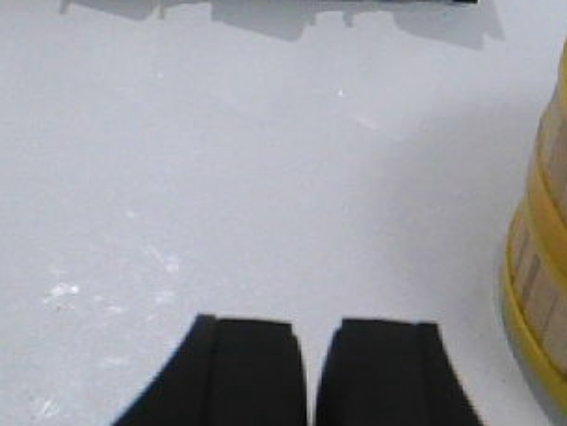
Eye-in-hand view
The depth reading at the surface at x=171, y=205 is 46 centimetres.
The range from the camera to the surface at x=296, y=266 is 44 centimetres.
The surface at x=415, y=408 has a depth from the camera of 9 centimetres.
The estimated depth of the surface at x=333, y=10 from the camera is 60 centimetres.
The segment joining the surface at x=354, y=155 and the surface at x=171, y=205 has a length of 11 centimetres.
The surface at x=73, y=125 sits 50 centimetres from the camera.
